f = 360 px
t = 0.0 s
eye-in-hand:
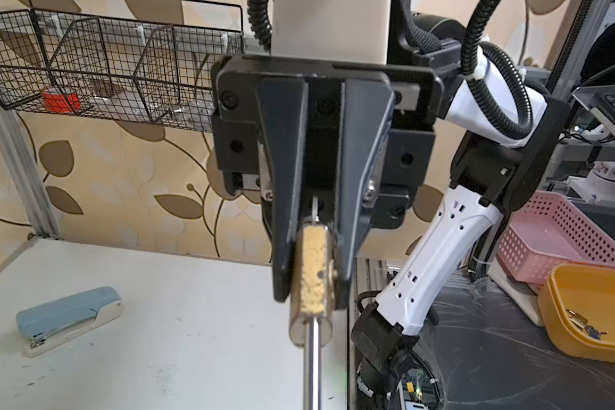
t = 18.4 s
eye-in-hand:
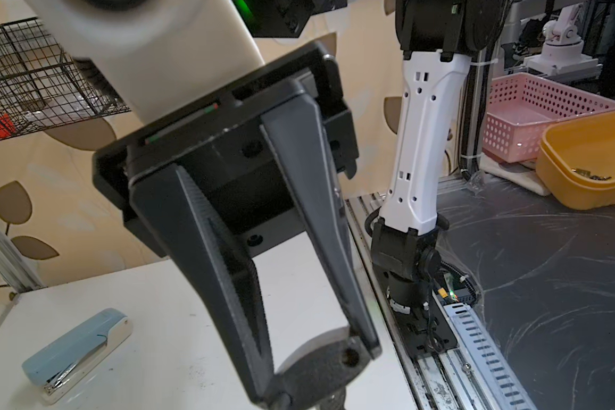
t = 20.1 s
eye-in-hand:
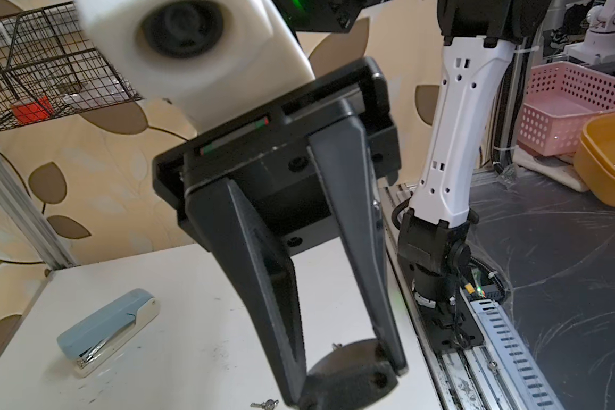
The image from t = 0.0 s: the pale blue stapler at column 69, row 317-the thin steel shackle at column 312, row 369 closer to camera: thin steel shackle
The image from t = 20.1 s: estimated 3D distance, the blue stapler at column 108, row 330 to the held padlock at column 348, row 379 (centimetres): 57.4
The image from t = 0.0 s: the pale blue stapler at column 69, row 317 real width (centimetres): 6.7
